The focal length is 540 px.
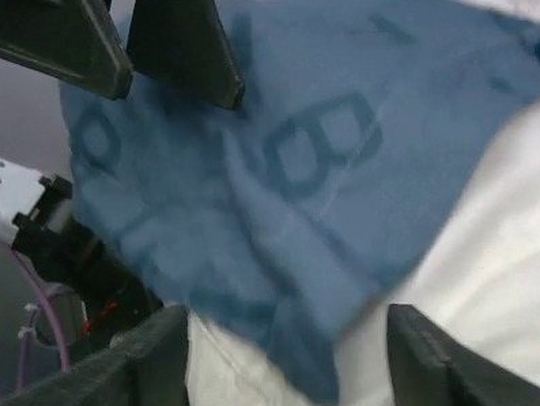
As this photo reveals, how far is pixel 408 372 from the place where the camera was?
11.3 centimetres

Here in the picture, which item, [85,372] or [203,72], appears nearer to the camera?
[85,372]

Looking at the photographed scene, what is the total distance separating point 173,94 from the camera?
0.279 metres

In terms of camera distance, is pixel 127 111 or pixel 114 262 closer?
pixel 127 111

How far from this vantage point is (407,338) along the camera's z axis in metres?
0.114

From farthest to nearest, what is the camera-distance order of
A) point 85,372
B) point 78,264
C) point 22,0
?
point 78,264 → point 22,0 → point 85,372

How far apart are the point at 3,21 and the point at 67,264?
1.196 feet

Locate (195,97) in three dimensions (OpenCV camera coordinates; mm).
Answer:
(-34, -48, 257)

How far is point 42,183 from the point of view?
0.531 m

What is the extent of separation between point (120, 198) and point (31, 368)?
39.4 centimetres

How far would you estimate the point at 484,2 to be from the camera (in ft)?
2.440

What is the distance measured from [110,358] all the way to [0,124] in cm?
76.7

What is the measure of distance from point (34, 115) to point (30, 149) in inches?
2.23

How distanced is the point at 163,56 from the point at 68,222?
0.311 m

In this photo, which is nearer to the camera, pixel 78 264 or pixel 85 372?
pixel 85 372

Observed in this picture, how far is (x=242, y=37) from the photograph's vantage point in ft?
0.901

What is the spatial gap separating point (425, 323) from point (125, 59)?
0.438 ft

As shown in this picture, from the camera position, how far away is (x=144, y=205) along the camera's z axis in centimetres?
28.4

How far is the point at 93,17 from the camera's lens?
0.617 feet

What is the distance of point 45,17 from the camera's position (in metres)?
0.197

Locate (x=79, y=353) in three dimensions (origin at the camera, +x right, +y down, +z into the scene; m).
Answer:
(-0.204, 0.162, 0.580)

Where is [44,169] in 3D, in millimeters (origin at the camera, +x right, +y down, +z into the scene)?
(-339, -49, 840)

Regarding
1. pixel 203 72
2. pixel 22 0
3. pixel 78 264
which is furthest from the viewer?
pixel 78 264
